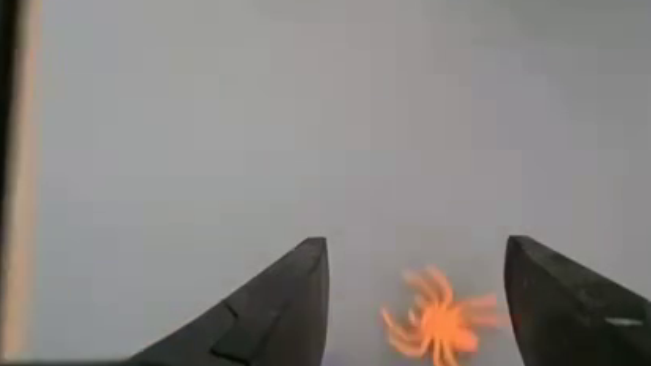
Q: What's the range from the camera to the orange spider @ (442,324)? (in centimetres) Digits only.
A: 14.4
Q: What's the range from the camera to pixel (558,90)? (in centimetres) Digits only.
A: 17.3
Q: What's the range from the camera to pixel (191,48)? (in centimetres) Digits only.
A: 18.8
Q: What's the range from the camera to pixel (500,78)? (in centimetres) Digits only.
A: 17.6
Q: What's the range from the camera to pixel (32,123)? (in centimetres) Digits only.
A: 17.9
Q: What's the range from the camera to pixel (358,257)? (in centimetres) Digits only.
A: 15.3
